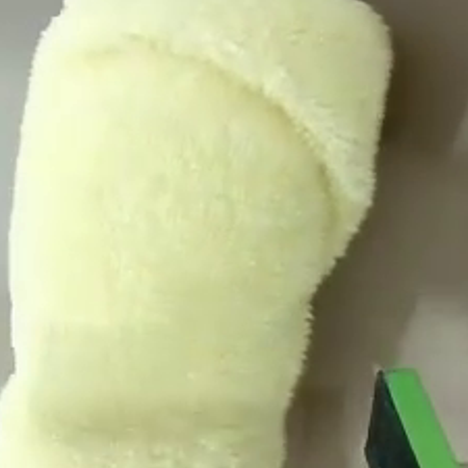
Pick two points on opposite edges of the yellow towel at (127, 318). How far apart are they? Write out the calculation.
Physical span ≈ 6.7 cm
Edge pixels: (11, 302), (308, 343)
Apparent span = √((308 − 11)² + (343 − 302)²) = 300 px
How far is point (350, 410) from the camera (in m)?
0.19
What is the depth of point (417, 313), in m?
0.18
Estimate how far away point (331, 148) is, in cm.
14.6
